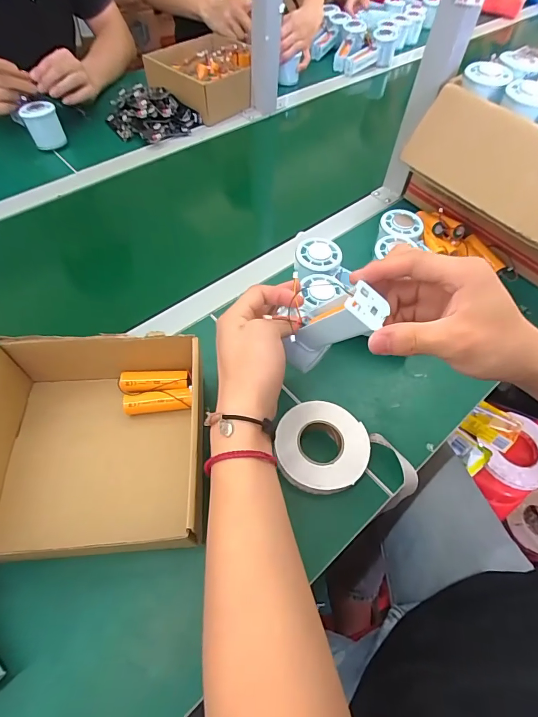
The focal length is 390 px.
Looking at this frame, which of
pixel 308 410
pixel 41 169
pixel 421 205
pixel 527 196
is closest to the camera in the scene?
pixel 308 410

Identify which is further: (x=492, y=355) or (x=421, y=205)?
(x=421, y=205)

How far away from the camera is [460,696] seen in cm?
28.1

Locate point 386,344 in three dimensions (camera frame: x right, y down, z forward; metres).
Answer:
(0.082, -0.010, 0.269)

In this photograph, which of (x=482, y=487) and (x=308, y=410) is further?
(x=482, y=487)

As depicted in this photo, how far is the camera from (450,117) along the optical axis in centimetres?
49.4

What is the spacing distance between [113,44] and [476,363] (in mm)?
1067

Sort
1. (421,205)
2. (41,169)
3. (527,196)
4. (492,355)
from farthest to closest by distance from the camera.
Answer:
(41,169) > (421,205) > (527,196) > (492,355)

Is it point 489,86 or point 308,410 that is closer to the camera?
point 308,410

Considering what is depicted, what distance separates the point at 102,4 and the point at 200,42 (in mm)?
233

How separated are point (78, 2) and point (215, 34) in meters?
0.30

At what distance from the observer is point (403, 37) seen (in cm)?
99.2

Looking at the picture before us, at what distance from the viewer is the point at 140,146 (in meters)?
0.72

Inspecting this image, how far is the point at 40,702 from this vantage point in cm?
28.7

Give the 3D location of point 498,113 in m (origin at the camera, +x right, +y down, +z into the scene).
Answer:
(0.282, -0.302, 0.475)

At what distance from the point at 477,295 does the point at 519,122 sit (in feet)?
1.17

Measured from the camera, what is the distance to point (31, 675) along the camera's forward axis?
296mm

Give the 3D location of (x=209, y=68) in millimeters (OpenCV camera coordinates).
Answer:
(-113, -552, 735)

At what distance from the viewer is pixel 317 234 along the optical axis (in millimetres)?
620

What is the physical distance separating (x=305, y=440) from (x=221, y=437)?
136mm

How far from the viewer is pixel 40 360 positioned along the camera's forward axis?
1.312ft

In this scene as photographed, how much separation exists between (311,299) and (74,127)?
0.62 m

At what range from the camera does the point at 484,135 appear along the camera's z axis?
479 mm
